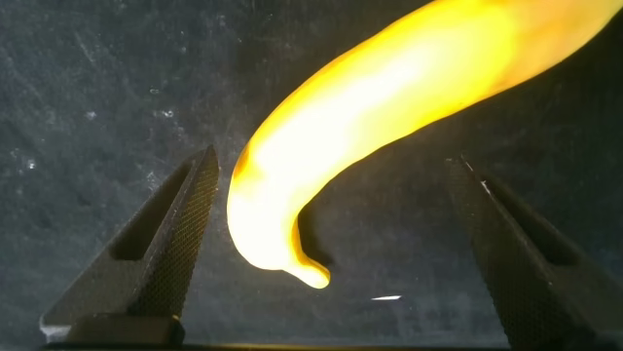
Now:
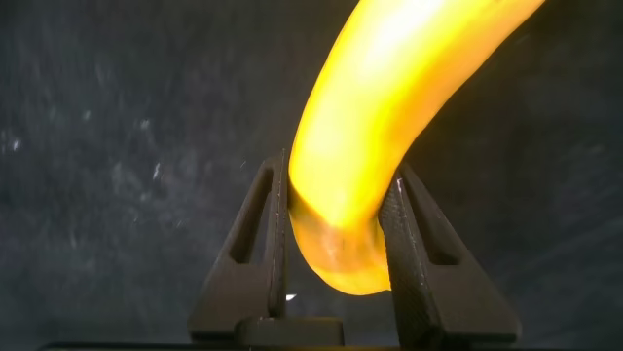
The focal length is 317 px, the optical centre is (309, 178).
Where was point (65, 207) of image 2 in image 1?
[109, 225]
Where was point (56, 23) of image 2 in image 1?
out of view
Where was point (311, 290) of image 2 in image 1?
[423, 290]
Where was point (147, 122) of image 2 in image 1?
[169, 110]
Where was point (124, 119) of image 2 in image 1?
[138, 111]
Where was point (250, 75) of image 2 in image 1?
[309, 4]
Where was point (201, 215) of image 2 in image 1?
hidden
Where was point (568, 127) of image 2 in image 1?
out of view
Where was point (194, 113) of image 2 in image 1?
[231, 86]
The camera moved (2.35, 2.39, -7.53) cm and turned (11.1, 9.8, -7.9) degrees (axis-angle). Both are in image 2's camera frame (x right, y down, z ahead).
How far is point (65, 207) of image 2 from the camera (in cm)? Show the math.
Match in image 1: (109, 225)
Lens distortion: small
Without the rotation = (109, 225) rotated by (-11.1, -9.8, 7.9) degrees = (1, 264)
Shift in x = 1 - 65 = -64 px
Pixels from centre = 1 - 309 = -308 px
Depth = (focal length × move right - pixels from centre × move ahead) / shift = (317 × 2.35 - (-308) × (-7.53)) / (-64) = (744.95 - 2319.24) / (-64) = -1574.29 / (-64) = 24.6 cm
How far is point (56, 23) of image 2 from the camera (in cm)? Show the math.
Match in image 1: out of view, so can't triangulate
Depth by eye ≈ 18.9 cm
